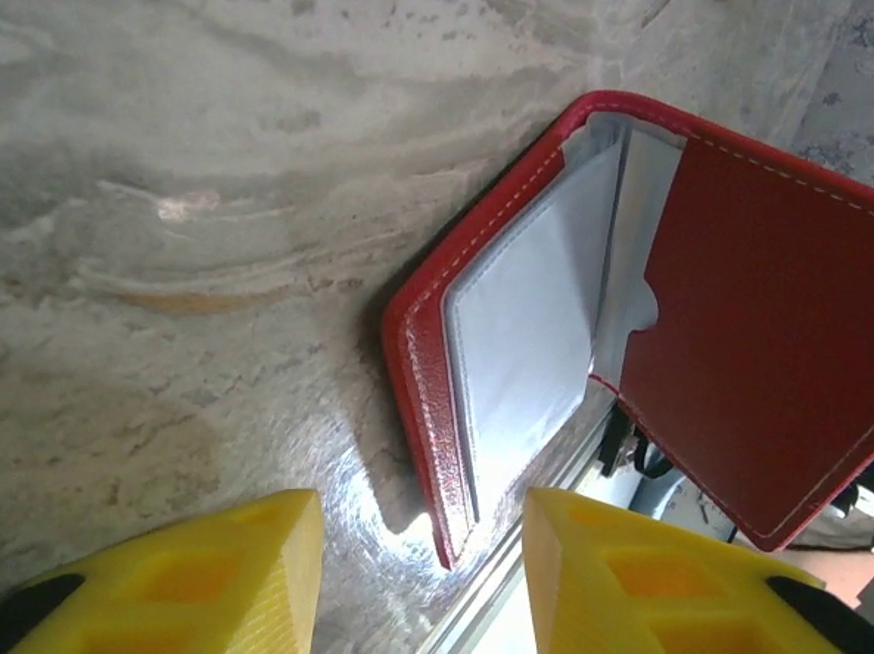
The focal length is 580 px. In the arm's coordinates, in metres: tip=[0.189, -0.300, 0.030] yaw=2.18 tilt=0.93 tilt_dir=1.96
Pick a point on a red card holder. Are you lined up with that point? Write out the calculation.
Red card holder: at (752, 367)
Spot straight below the gripper: (331, 457)
Gap right in the picture: about 0.084 m
Gap up in the picture: about -0.010 m (as if seen from straight overhead; perspective puts the point's pixel above the landing spot)
Picture right, in the arm's axes = (cos(yaw), sin(yaw)) = (cos(2.18), sin(2.18)) = (-0.572, 0.820)
Picture up, in the arm's axes = (-sin(yaw), cos(yaw)) = (-0.820, -0.572)
Move = gap right * picture right + gap up * picture up = 0.084 * (-0.572, 0.820) + (-0.010) * (-0.820, -0.572) = (-0.040, 0.075) m
New position = tip + move = (0.189, -0.300) + (-0.040, 0.075) = (0.149, -0.225) m
Distance to move = sqrt((-0.040)^2 + 0.075^2) = 0.085 m
Lined up (within 0.02 m)? 0.085 >= 0.02, so no
